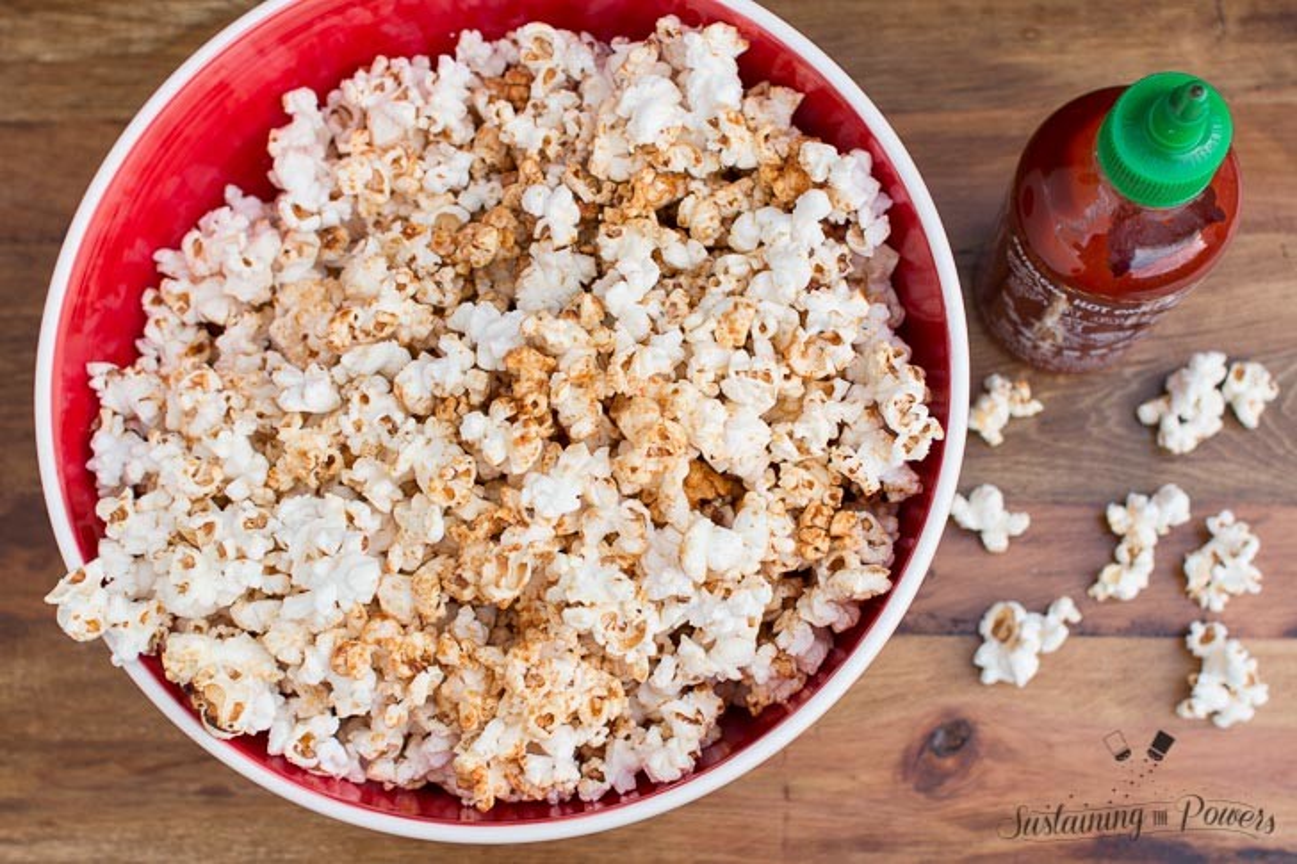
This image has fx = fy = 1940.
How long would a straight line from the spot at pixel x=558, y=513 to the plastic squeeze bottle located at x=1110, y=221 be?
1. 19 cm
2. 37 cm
1. 19 cm

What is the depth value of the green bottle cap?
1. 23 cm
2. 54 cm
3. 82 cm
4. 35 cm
2. 54 cm

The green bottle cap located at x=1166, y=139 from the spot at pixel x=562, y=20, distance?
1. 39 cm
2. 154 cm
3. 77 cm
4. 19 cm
4. 19 cm

